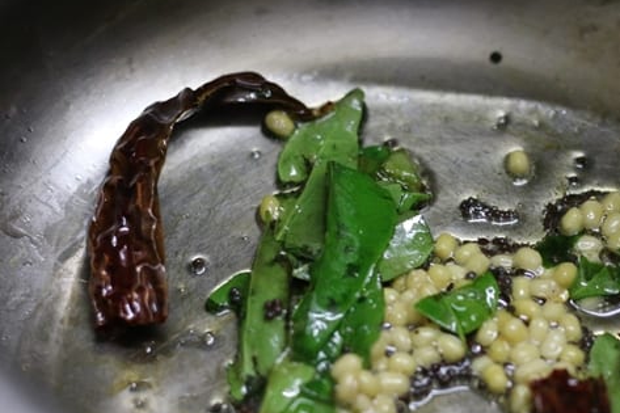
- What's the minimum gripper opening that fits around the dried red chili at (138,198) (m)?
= 0.011
